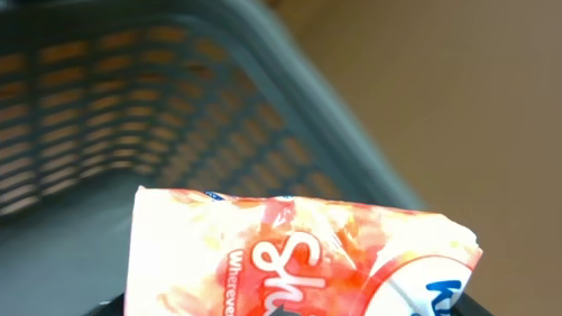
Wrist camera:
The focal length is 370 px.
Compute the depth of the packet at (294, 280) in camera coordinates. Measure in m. It's 0.069 meters away.
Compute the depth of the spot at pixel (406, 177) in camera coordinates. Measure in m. It's 0.615 meters away.
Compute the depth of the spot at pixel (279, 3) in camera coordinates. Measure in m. It's 0.563 meters away.
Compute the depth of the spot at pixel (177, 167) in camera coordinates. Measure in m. It's 0.387 meters away.
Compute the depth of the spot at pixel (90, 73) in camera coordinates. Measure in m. It's 0.255 meters away.
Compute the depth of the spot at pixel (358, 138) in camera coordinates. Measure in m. It's 0.258 meters away.
